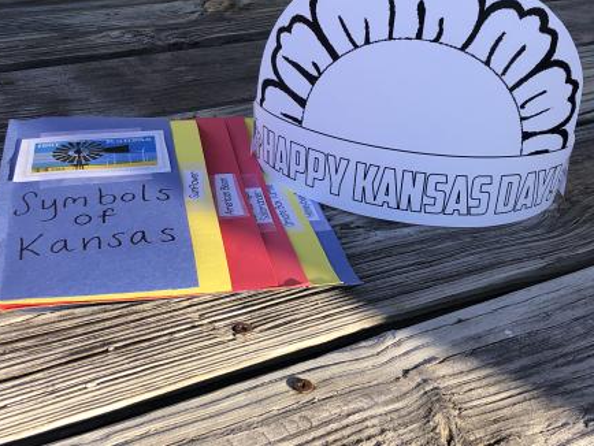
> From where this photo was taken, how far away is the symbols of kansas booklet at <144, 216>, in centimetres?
81.6 centimetres
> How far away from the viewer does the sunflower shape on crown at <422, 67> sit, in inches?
32.2 inches
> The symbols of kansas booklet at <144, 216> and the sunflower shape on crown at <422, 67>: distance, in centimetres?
19.2 centimetres
